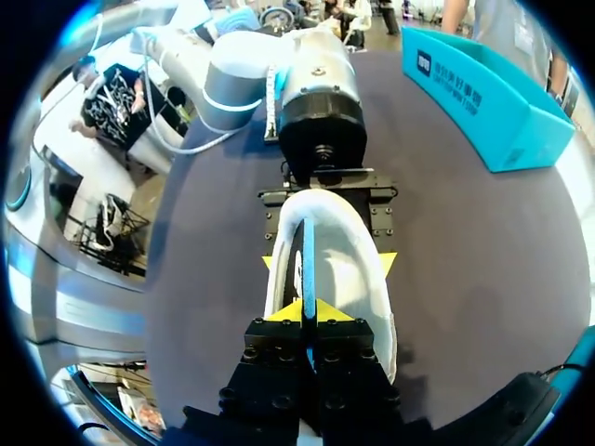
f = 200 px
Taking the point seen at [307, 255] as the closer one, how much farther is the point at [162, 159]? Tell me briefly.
38.8 inches behind.
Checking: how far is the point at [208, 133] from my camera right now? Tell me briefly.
15.9 inches.
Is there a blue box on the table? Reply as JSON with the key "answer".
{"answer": "yes"}
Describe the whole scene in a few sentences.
A black gripper reaches over a dark grey table toward a white, shoe-like object with an open top, with a thin blue piece standing upright at its middle. Across the table is another robot arm with a black end, and a bright blue open box sits at the upper right. Other equipment, cables and people can be seen around the table.
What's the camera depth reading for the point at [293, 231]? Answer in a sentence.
Its depth is about 4.7 inches.
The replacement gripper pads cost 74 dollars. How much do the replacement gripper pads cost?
The replacement gripper pads cost 74 dollars.
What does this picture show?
It shows a robot gripper's view of a white, shoe-like object on a dark table, with another robot arm facing it and a blue box nearby.
